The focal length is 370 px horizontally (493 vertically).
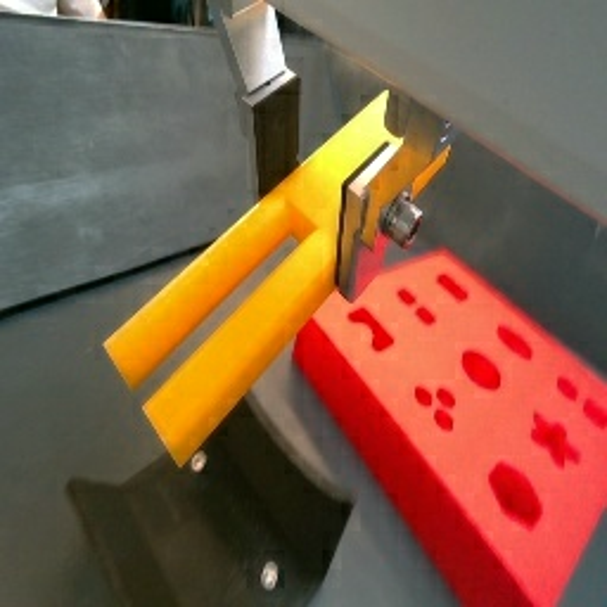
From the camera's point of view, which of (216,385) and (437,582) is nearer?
(216,385)

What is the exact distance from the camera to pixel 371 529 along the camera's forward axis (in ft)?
0.877

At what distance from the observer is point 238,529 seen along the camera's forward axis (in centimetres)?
24.0

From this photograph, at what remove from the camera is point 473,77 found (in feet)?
0.196

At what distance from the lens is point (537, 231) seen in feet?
1.584

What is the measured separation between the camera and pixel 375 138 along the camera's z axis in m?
0.155

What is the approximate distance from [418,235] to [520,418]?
0.319m

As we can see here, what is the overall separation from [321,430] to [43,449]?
0.205 m

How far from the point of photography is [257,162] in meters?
0.137

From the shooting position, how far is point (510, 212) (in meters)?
0.499

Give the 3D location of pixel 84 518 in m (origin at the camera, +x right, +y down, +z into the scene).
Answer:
(-0.113, 0.086, 0.196)

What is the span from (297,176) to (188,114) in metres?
0.360

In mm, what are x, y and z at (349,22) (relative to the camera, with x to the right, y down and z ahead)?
(10, -41, 72)

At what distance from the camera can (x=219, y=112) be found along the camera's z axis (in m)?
0.481

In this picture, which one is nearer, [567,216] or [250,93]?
[250,93]

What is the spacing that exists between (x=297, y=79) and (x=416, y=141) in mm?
50

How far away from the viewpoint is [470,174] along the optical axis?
1.724 feet

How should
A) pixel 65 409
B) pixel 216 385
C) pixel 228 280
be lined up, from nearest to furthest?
pixel 216 385
pixel 228 280
pixel 65 409

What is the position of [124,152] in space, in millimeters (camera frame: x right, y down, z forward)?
(-185, -121, 394)

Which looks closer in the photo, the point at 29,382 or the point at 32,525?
the point at 32,525

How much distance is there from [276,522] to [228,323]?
0.168 m

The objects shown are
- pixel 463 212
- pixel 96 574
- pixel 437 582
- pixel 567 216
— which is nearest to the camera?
pixel 96 574
